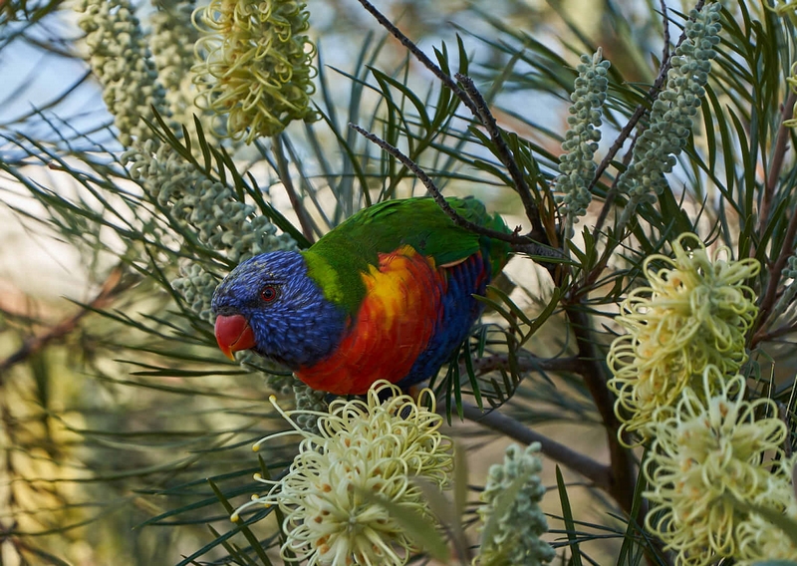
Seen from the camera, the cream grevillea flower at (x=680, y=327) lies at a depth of 21.1 inches.
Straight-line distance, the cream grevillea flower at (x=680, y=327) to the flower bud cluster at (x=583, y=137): 6.0 inches.
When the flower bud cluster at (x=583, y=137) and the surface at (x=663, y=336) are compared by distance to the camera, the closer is the surface at (x=663, y=336).
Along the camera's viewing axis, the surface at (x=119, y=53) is 30.0 inches out.
